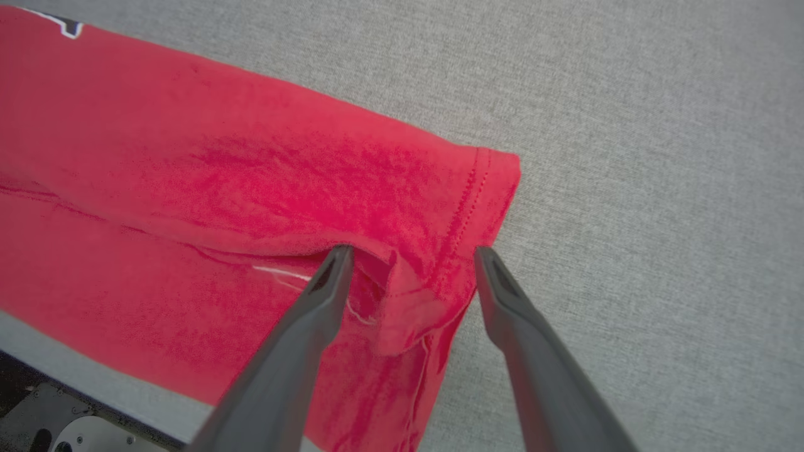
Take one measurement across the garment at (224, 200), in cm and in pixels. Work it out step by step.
Physical span ≈ 14.3 cm
Edge pixels: (165, 386), (264, 77)
Span in the image = √((264 - 165)² + (386 - 77)²) = 324 px
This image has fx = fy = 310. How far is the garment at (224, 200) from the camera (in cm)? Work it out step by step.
Depth = focal length · physical span / span in the image = 310 · 14.3 / 324 = 13.7 cm
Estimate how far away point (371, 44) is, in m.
0.15
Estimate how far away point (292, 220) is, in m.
0.13
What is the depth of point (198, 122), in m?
0.13
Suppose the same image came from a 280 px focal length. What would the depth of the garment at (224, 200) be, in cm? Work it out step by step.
Depth = focal length · physical span / span in the image = 280 · 14.3 / 324 = 12.4 cm
